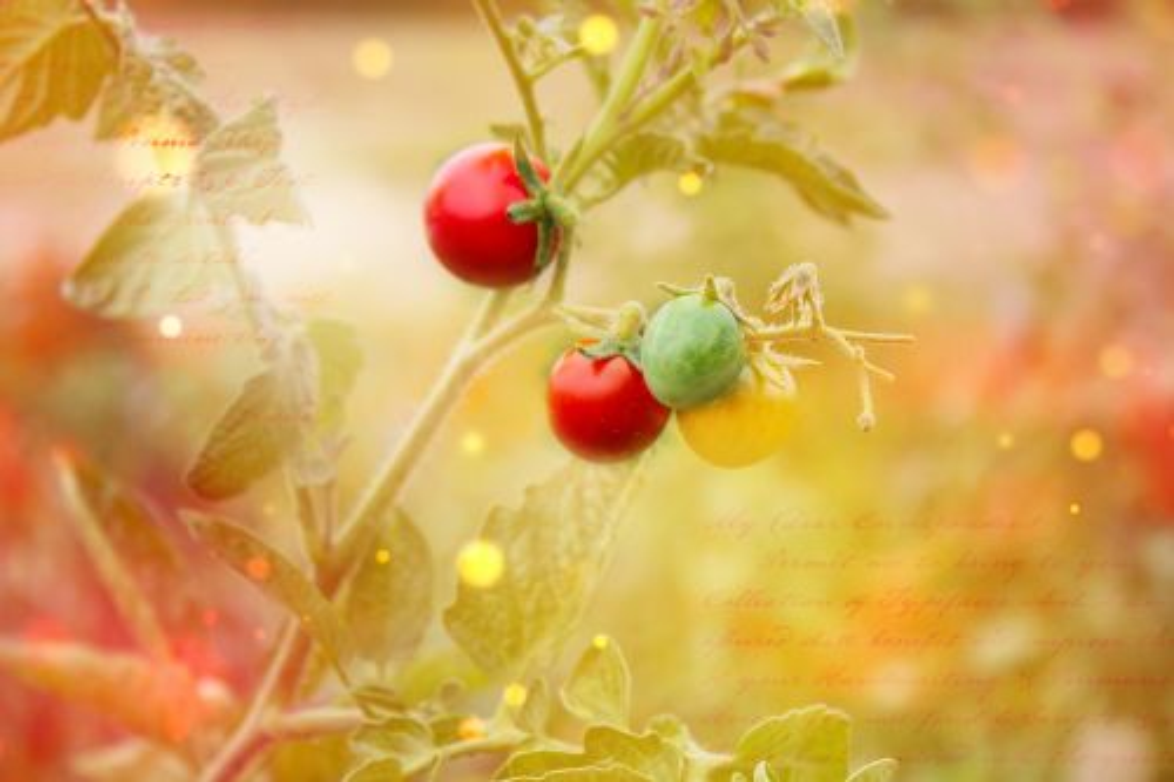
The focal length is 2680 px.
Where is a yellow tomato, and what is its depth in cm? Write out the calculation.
Position in the image: (740, 423)
Opposite edges: (689, 442), (792, 402)
Apparent size = √((792 - 689)² + (442 - 402)²) = 110 px
Real size ≈ 2.0 cm
Distance from the camera = focal length · real size / apparent size = 2680 · 2.0 / 110 = 48.7 cm
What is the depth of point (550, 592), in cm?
57.0
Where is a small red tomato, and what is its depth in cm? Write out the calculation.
Position in the image: (482, 217)
Opposite edges: (470, 146), (494, 287)
Apparent size = √((494 - 470)² + (287 - 146)²) = 143 px
Real size ≈ 2.9 cm
Distance from the camera = focal length · real size / apparent size = 2680 · 2.9 / 143 = 54.3 cm
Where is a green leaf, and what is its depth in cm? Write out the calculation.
Position in the image: (541, 567)
Opposite edges: (477, 663), (606, 466)
Apparent size = √((606 - 477)² + (663 - 466)²) = 235 px
Real size ≈ 5.0 cm
Distance from the camera = focal length · real size / apparent size = 2680 · 5.0 / 235 = 57.0 cm
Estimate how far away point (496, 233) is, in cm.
53.4
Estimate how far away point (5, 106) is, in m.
0.58
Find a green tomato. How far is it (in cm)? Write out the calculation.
Position in the image: (691, 351)
Opposite edges: (672, 407), (712, 301)
Apparent size = √((712 - 672)² + (407 - 301)²) = 113 px
Real size ≈ 2.0 cm
Distance from the camera = focal length · real size / apparent size = 2680 · 2.0 / 113 = 47.4 cm
